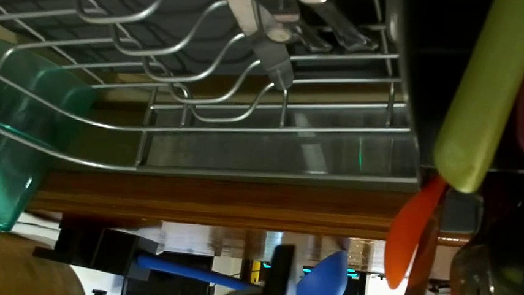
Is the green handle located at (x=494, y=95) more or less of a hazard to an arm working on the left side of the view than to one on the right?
less
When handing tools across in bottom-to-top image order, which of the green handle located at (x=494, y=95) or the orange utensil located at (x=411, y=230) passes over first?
the orange utensil
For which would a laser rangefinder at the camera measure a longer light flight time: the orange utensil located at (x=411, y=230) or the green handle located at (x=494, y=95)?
the orange utensil
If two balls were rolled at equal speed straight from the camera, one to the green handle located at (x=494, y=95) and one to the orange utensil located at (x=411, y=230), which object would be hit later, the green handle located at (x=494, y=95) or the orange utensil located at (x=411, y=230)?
the orange utensil
